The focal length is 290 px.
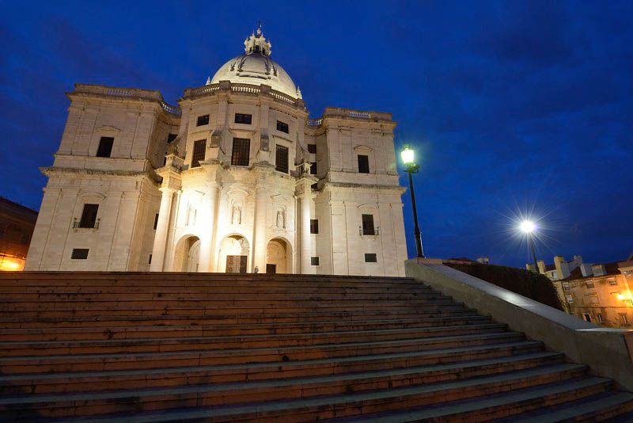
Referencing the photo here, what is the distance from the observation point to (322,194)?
2739cm

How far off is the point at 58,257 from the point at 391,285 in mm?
24266

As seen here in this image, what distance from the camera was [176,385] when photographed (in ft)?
15.9

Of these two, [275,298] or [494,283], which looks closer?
[275,298]

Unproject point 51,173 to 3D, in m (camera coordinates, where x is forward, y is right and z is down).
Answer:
(23.00, -21.04, -2.99)

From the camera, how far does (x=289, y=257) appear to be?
79.7ft

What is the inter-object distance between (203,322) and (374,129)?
88.8ft

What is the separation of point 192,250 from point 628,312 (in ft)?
165

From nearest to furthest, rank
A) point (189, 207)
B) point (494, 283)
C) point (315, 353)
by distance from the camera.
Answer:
point (315, 353), point (494, 283), point (189, 207)

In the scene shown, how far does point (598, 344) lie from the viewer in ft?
20.0

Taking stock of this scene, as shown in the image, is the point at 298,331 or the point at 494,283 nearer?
the point at 298,331

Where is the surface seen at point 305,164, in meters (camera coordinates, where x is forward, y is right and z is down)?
(25.75, -1.02, -4.19)

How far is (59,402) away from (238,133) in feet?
76.7

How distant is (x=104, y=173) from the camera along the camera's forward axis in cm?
2359

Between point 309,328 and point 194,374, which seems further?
point 309,328

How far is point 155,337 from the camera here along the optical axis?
20.8ft

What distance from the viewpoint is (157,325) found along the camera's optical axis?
6836 millimetres

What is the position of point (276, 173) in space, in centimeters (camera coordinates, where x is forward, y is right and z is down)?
(2412, -333, -313)

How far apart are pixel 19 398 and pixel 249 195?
20.0 metres

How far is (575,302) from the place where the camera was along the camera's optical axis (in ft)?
140

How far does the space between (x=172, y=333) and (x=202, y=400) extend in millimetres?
2552

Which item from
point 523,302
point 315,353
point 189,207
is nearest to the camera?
point 315,353

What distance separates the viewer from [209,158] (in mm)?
23188
